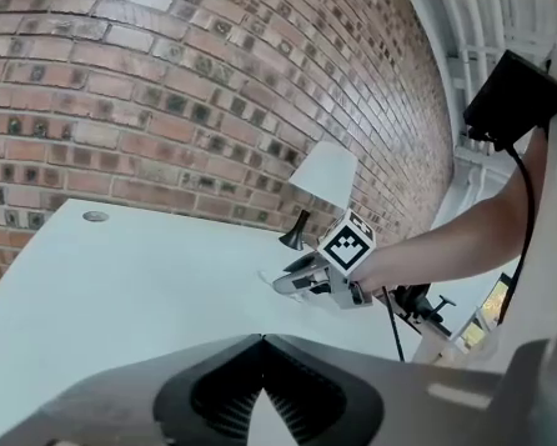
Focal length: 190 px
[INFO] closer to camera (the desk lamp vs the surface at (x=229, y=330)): surface at (x=229, y=330)
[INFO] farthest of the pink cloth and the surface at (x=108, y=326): Not in frame.
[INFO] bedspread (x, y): Not in the image.
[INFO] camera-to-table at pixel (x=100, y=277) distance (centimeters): 18.8
